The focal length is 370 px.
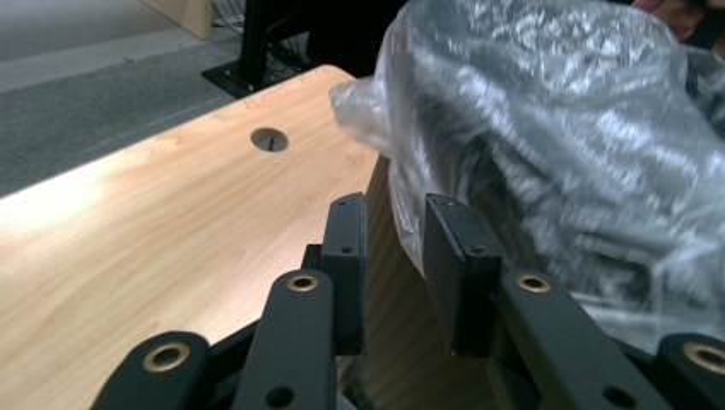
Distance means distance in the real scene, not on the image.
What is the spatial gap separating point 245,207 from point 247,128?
0.137 m

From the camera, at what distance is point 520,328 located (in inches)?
2.40

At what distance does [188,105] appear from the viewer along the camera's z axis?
4.841ft

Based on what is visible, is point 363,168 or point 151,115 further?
point 151,115

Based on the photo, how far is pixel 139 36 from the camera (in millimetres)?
1687

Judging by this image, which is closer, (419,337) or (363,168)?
(419,337)

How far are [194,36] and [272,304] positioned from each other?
2112mm

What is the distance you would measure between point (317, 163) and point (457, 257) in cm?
42.2

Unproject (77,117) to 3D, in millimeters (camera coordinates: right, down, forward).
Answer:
(-983, -305, 1271)

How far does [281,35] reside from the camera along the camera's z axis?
1.571m

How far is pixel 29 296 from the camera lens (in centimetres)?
28.6

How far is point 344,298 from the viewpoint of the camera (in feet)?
0.251

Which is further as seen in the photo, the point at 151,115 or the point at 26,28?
the point at 26,28

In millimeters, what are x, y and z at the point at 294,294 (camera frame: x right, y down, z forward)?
(-12, 16, 66)

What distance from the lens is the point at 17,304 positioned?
0.919 feet

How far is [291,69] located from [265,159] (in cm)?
147.1

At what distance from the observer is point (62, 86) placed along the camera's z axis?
1346 millimetres

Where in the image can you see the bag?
(554, 146)
